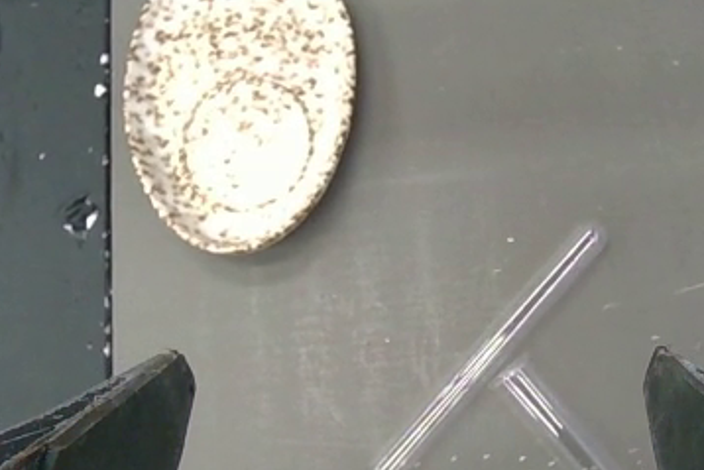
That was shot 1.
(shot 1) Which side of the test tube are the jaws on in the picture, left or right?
left

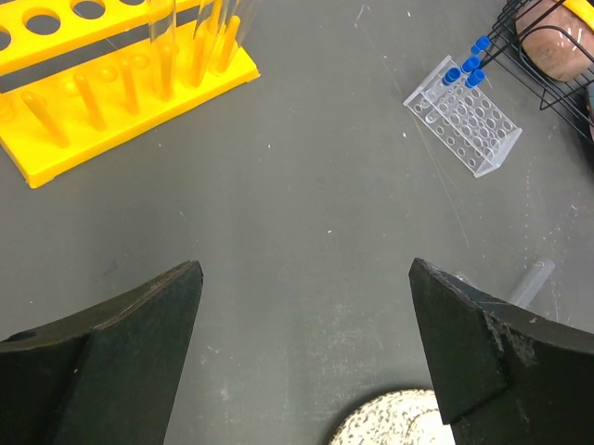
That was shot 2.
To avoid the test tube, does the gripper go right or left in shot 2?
right

